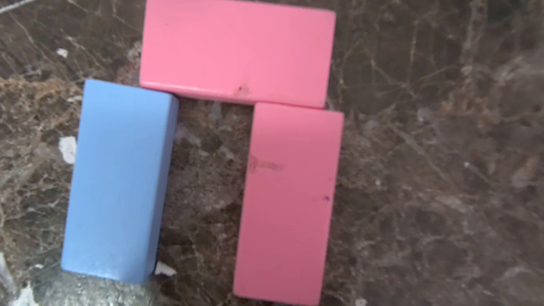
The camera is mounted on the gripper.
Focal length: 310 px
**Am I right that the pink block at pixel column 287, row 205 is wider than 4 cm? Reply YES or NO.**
NO

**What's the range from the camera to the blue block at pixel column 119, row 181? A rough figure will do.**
~10 cm

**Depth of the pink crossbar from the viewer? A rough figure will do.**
~10 cm

